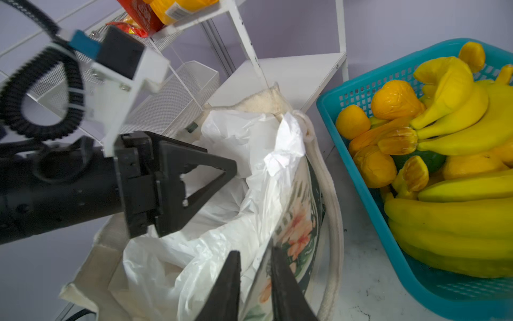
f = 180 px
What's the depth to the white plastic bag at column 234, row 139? 0.21 meters
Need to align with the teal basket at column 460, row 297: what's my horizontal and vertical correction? 0.19 meters to the right / 0.10 meters down
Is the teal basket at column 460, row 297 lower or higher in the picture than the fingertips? lower
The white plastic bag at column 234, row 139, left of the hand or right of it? left
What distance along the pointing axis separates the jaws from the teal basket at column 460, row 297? 0.03 meters
